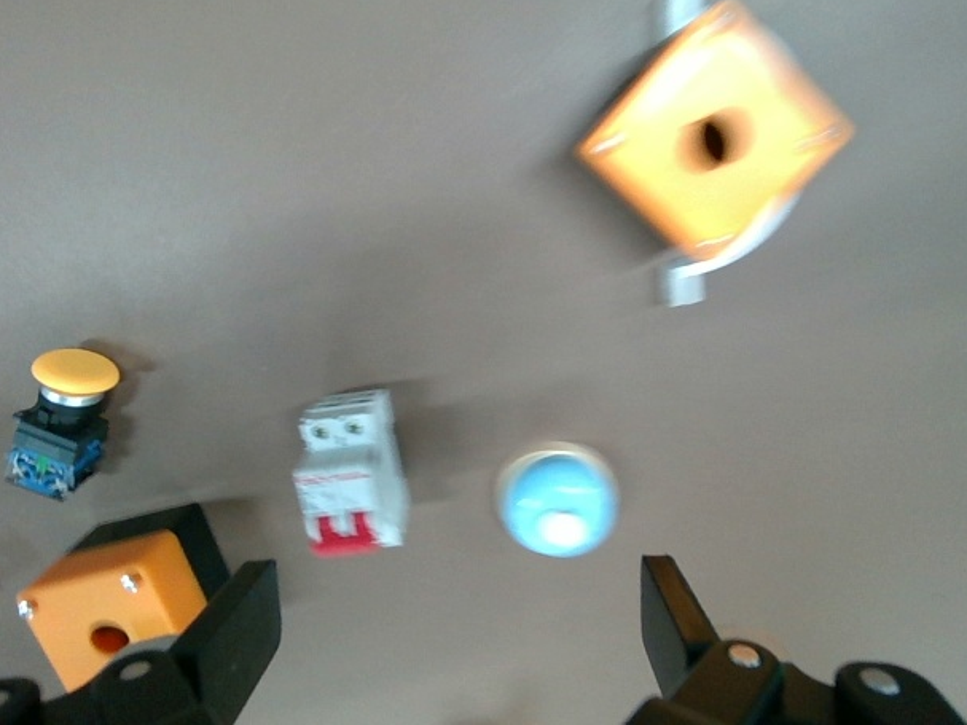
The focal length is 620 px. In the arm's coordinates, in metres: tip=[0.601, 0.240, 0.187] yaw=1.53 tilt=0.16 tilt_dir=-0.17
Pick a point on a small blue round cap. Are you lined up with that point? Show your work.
Small blue round cap: pixel (556, 499)
Spot straight below the gripper: (484, 359)
Gap right in the picture ≈ 0.039 m
Gap up in the picture ≈ -0.069 m
Picture right, in the arm's axes = (cos(yaw), sin(yaw)) = (cos(1.53), sin(1.53)) = (0.041, 0.999)
Picture up, in the arm's axes = (-sin(yaw), cos(yaw)) = (-0.999, 0.041)
Move = gap right · picture right + gap up · picture up = 0.039 · (0.041, 0.999) + (-0.069) · (-0.999, 0.041) = (0.071, 0.036) m
Goal = tip + move = (0.601, 0.240) + (0.071, 0.036) = (0.672, 0.276) m
Length of the move = √(0.071² + 0.036²) = 0.080 m
Lined up (within 0.02 m)? 0.080 ≥ 0.02, so no
